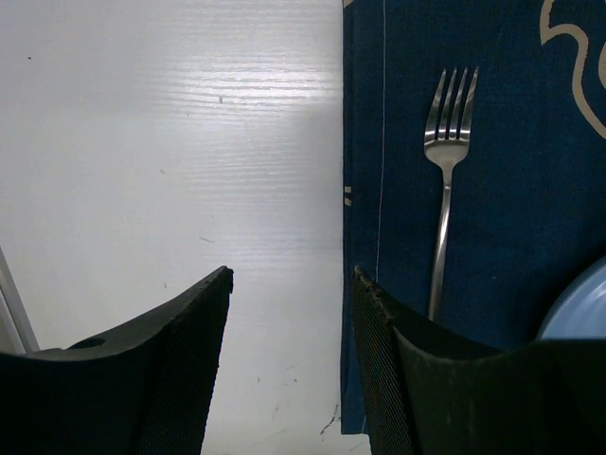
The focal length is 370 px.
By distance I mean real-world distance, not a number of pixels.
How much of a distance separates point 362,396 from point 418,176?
188mm

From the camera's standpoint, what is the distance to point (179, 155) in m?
0.250

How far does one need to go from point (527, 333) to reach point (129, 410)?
0.923ft

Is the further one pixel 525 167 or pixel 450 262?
pixel 450 262

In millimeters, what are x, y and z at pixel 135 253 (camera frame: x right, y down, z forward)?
(-128, 17, 284)

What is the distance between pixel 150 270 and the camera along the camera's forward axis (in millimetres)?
288

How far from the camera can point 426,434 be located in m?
0.065

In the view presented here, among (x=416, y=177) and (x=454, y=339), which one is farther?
(x=416, y=177)

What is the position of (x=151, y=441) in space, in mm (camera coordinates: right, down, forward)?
(-32, 45, 78)

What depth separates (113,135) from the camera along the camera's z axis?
0.820 ft

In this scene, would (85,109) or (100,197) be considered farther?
(100,197)

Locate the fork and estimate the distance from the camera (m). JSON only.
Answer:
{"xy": [445, 199], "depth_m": 0.237}

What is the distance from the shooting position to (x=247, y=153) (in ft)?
0.800

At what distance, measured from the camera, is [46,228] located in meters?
0.285

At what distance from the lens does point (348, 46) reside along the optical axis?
21.3 cm

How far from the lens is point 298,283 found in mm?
277

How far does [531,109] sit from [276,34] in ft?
0.506

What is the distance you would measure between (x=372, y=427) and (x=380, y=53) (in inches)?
7.53
